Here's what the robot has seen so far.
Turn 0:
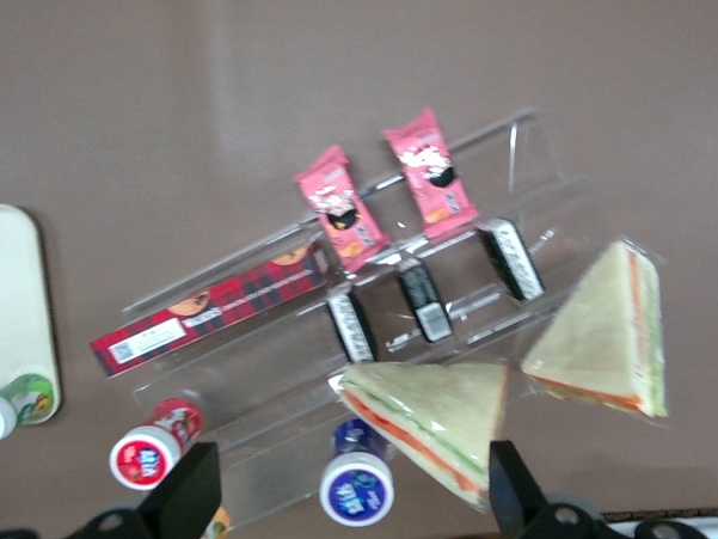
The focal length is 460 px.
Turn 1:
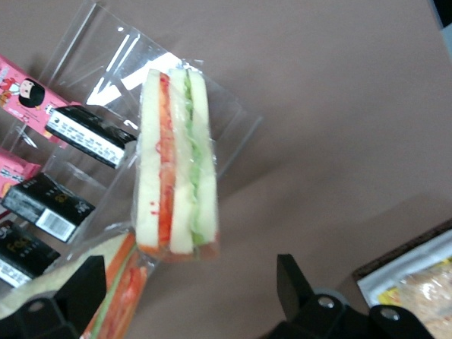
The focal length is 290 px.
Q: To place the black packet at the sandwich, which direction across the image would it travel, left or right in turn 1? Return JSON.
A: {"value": "right"}
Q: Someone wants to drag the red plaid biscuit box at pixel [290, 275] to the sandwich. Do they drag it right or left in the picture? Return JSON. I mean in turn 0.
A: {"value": "right"}
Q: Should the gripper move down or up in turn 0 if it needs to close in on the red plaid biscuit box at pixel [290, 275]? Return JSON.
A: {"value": "up"}
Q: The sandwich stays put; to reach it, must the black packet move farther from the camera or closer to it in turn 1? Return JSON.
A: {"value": "closer"}
